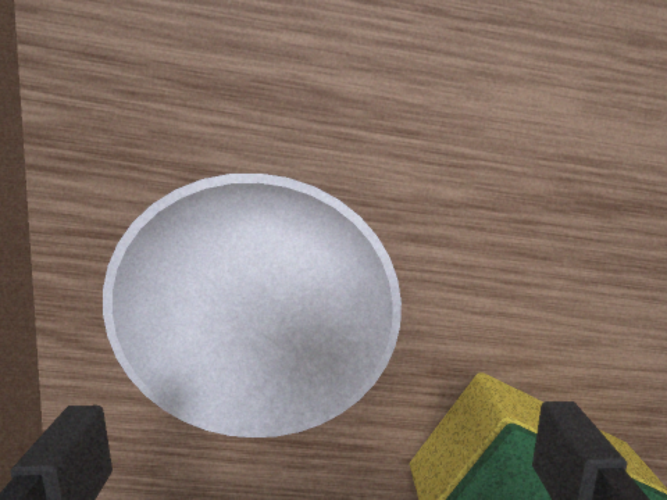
[INFO] lateral correction for the sponge at [498, 449]: right
[INFO] end effector to the bowl at [252, 304] axial: 2.9 inches
[INFO] TCP correction for the bowl at [252, 304]: left: 1.1 inches, up: 0.1 inches
